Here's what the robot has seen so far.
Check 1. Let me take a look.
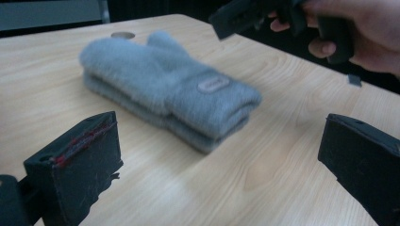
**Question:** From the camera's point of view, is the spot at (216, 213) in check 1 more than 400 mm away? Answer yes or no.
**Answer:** no

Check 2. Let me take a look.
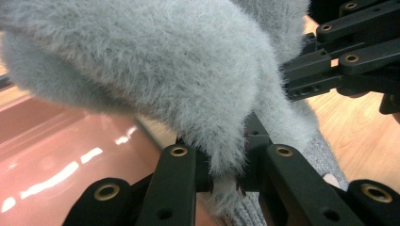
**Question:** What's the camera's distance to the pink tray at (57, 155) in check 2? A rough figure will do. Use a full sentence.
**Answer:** By my estimate, the pink tray at (57, 155) in check 2 is 249 mm from the camera.

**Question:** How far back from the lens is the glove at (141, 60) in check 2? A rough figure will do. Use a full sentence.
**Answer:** The range from the camera to the glove at (141, 60) in check 2 is 75 mm.

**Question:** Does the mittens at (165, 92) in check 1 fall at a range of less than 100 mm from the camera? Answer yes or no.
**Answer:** no

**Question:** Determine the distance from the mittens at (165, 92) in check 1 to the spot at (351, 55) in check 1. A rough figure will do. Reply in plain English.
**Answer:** Straight-line distance, the mittens at (165, 92) in check 1 to the spot at (351, 55) in check 1: 208 mm.

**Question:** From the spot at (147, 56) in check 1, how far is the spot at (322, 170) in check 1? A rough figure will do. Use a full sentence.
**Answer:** The direct distance between the spot at (147, 56) in check 1 and the spot at (322, 170) in check 1 works out to 240 mm.

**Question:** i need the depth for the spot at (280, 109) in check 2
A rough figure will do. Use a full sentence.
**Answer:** Along the camera's viewing axis, the spot at (280, 109) in check 2 is 100 mm out.

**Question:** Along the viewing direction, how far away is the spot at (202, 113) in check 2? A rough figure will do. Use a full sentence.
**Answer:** The range from the camera to the spot at (202, 113) in check 2 is 80 mm.

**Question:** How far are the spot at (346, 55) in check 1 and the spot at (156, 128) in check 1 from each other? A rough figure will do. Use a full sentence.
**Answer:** The straight-line distance between the spot at (346, 55) in check 1 and the spot at (156, 128) in check 1 is 225 mm.

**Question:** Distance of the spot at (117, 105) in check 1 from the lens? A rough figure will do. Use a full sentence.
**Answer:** The camera is separated from the spot at (117, 105) in check 1 by 258 mm.

